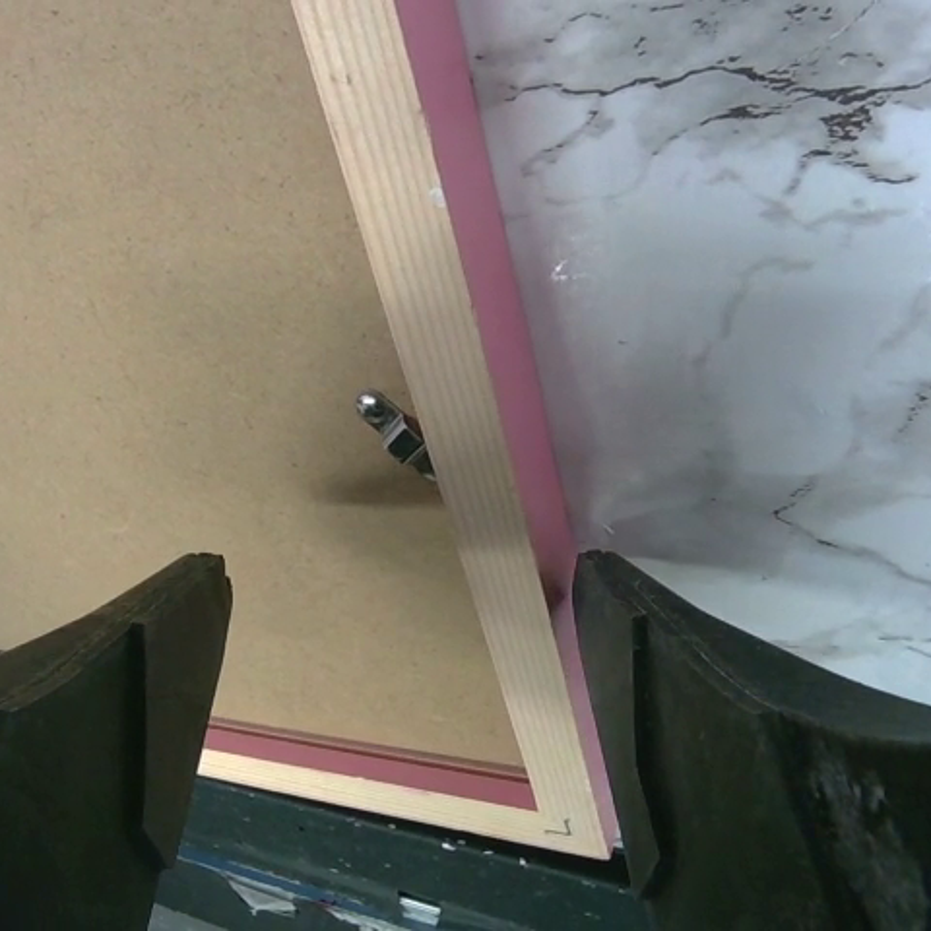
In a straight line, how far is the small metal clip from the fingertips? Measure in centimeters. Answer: approx. 2.8 cm
